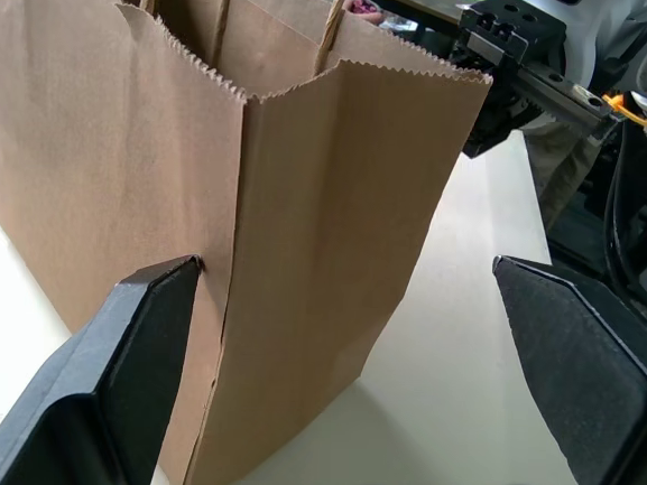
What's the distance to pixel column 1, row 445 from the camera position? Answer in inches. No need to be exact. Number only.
2
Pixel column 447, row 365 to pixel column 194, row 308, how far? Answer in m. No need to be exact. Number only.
0.17
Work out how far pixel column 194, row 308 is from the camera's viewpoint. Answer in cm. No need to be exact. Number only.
11
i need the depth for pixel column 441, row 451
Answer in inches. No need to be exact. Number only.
8
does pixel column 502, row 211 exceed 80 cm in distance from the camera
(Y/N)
N
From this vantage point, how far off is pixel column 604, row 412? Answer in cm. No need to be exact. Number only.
7
